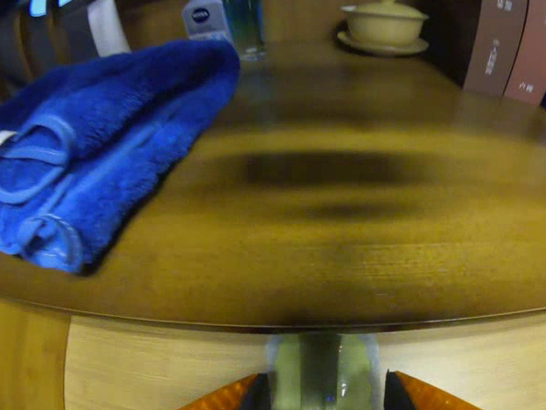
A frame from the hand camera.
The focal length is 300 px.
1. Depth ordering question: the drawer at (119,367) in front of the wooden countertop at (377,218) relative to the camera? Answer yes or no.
no
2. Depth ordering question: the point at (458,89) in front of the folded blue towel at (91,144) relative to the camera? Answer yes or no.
no
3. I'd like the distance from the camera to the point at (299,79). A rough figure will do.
22 cm
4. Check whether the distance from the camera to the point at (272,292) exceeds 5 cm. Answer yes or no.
yes
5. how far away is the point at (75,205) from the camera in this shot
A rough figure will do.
11 cm
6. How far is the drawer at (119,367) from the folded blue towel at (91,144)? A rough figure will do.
20 cm
